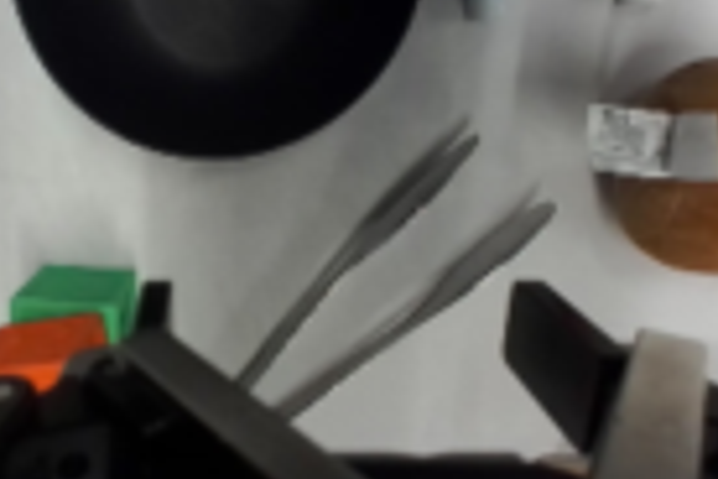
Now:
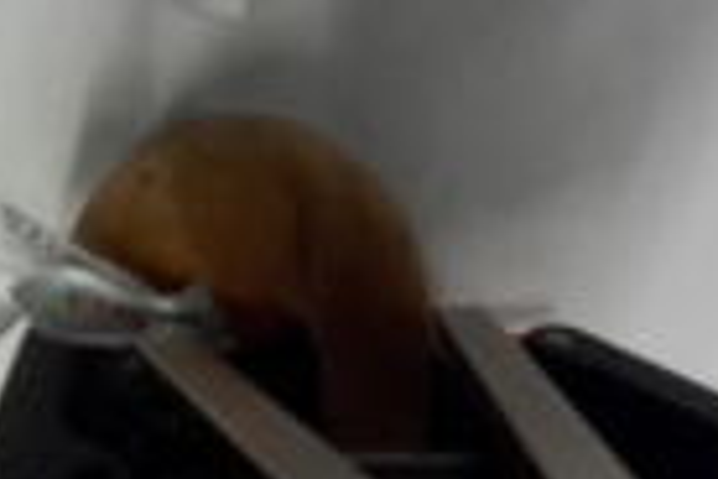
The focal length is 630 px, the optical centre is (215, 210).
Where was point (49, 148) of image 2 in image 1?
[546, 105]
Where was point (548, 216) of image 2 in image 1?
out of view
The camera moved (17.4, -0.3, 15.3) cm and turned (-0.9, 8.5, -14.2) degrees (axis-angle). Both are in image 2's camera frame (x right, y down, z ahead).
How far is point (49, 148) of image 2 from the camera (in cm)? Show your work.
In image 1: (546, 105)
Lens distortion: small
Corrected for the turn = (546, 105) rotated by (0.9, -8.5, 14.2) degrees = (451, 170)
Disparity in x = 451 - 49 = 402 px
Pixels from centre = 451 - 215 = 236 px
Depth = (focal length · move right - pixels from centre · move ahead) / disparity = (630 · 17.4 - 236 · 15.3) / 402 = (10962 - 3610.8) / 402 = 7351.2 / 402 = 18.3 cm
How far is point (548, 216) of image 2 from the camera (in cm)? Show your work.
In image 1: out of view, so can't triangulate
Depth ≈ 18.6 cm
